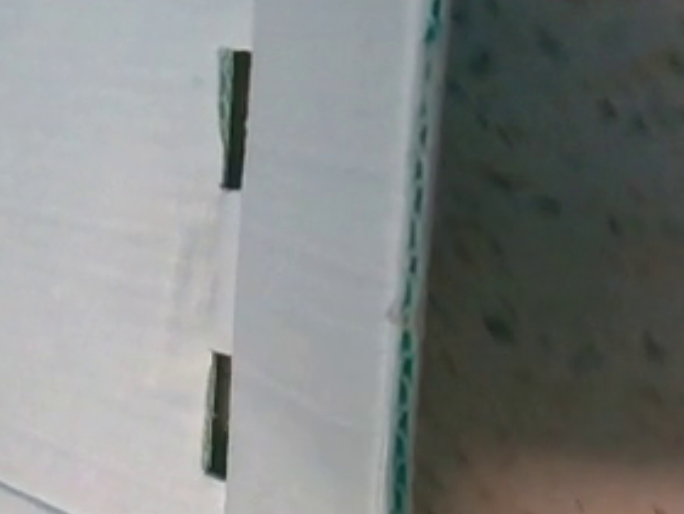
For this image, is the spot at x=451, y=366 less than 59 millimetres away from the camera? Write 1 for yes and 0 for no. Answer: 0
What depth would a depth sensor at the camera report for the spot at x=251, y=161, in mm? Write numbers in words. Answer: One hundred forty-three millimetres.
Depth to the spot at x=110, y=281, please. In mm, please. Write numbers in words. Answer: One hundred sixty-four millimetres.
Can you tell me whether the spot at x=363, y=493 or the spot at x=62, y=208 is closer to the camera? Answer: The spot at x=363, y=493.
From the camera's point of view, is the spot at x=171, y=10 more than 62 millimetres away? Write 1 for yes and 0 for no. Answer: 1
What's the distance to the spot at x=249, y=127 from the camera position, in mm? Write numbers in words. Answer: One hundred forty-three millimetres.
